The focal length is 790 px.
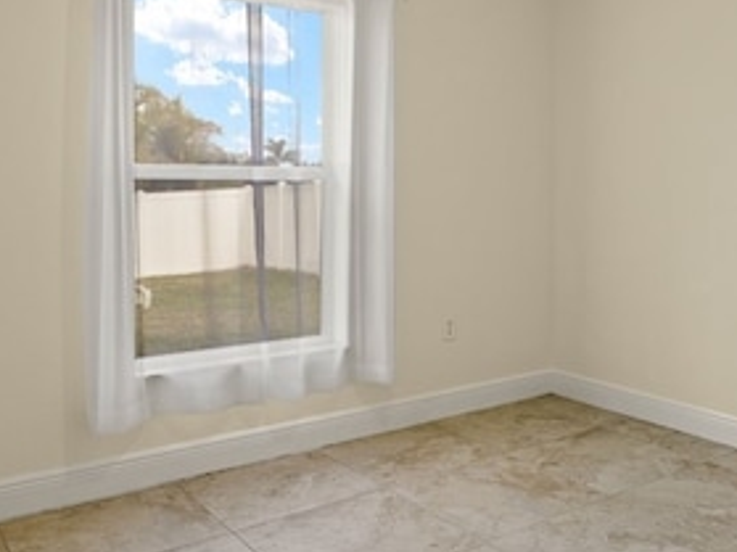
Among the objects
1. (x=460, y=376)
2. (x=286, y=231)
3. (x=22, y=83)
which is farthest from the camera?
(x=460, y=376)

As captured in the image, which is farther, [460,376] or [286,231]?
[460,376]

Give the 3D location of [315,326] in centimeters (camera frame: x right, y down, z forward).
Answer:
(-21, 21, 360)

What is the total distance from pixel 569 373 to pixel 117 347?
239cm

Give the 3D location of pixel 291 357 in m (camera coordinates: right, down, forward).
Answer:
(-0.30, 0.33, 3.47)

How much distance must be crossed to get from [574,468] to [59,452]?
1.96m

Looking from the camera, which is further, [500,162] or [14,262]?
[500,162]

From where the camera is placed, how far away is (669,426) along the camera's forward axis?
372cm

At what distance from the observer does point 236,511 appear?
119 inches

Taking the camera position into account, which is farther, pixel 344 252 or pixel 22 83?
pixel 344 252

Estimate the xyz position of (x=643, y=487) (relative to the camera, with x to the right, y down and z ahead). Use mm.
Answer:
(1078, 817, 3037)

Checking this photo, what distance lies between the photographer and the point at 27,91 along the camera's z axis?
2937 millimetres

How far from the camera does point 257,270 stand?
11.1 ft

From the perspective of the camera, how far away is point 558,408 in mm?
4131

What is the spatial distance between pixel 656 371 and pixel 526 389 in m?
0.76

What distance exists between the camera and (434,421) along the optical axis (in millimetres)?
3971

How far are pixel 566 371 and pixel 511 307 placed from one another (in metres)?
0.49

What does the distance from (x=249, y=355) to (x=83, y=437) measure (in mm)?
660

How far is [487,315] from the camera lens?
4.15 meters

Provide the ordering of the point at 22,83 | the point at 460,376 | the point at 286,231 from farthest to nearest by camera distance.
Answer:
the point at 460,376
the point at 286,231
the point at 22,83

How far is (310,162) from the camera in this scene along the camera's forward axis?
11.4ft

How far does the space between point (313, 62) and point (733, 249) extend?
2047 mm

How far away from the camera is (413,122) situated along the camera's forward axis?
379cm
